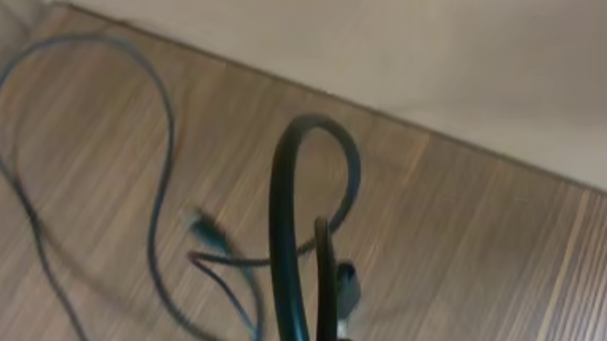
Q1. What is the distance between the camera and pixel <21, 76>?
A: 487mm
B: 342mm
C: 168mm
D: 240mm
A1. A

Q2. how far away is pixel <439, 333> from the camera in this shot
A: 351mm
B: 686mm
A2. A

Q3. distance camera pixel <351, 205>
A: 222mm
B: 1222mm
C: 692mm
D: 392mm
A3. D

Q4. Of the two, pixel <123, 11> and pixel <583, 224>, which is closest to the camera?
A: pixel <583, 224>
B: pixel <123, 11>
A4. A

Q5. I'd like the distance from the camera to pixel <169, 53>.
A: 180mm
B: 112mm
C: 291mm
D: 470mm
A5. D

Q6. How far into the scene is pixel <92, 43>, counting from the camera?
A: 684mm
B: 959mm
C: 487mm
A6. C

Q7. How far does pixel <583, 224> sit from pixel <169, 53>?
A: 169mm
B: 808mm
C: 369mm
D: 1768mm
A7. C

